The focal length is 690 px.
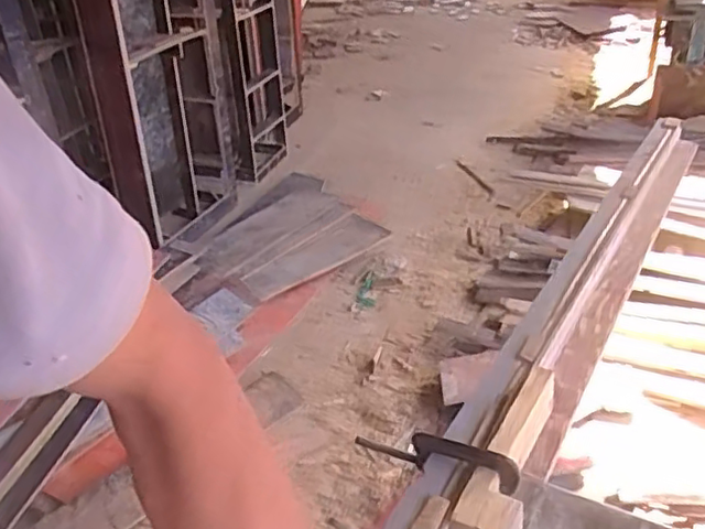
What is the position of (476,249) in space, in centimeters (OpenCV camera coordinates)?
(52.3, -6.3, 291.3)

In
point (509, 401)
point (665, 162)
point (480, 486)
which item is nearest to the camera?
point (480, 486)

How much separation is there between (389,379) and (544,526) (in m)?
1.443

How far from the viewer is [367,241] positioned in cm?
298.8

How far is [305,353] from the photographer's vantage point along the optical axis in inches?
96.95

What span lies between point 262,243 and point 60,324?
2643mm

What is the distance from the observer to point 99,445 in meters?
1.920

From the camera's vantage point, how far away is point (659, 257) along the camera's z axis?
2378 mm

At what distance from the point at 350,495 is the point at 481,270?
1.197 meters

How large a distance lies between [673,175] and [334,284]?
1.435m

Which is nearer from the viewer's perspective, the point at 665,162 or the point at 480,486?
the point at 480,486

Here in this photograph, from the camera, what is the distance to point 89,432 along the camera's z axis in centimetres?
192.9

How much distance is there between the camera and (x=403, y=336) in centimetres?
245.7

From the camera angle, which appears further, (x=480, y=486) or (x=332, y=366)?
(x=332, y=366)

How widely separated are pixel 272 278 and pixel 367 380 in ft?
2.287

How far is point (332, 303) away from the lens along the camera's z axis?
2.658 meters

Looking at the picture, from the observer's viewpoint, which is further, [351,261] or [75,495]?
[351,261]

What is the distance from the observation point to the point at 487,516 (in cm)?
73.0

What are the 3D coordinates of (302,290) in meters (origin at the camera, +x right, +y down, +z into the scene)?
(-0.195, 0.101, 2.688)

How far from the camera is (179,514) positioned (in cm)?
36.9

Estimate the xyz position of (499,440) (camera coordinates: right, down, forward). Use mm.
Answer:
(182, 218, 855)

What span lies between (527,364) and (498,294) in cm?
160.2

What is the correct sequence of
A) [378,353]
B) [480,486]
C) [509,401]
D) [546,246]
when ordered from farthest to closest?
[546,246]
[378,353]
[509,401]
[480,486]
